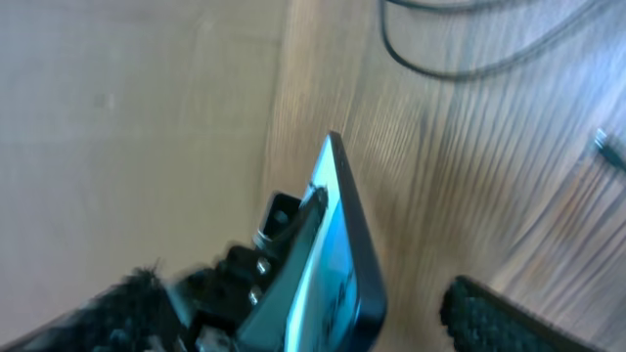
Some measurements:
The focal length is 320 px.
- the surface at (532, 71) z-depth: 244 mm.
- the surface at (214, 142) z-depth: 471 mm.
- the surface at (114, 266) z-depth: 451 mm.
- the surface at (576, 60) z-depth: 223 mm.
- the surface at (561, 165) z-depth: 237 mm.
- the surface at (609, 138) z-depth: 216 mm.
